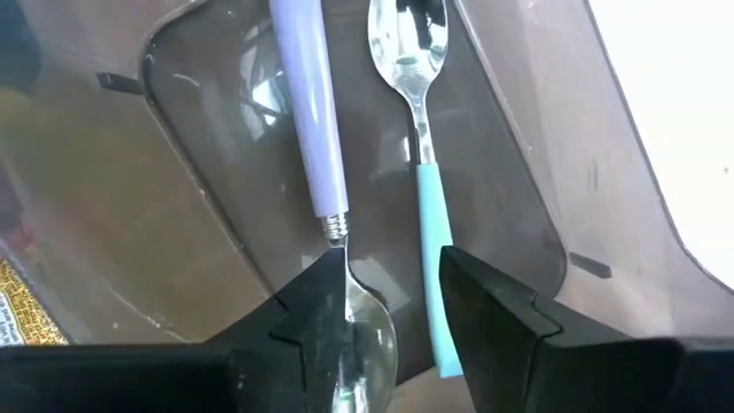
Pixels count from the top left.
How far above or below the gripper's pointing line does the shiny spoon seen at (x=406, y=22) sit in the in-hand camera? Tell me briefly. 7.1cm up in the wrist view.
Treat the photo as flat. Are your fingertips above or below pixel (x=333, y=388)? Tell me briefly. The fingertips appear above pixel (x=333, y=388) in the photo.
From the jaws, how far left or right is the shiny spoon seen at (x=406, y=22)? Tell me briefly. From here, 0.5cm right.
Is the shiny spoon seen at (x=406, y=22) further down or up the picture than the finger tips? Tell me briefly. In the picture, the shiny spoon seen at (x=406, y=22) appears further up.
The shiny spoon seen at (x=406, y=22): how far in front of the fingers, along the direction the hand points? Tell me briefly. 6.2cm or so.
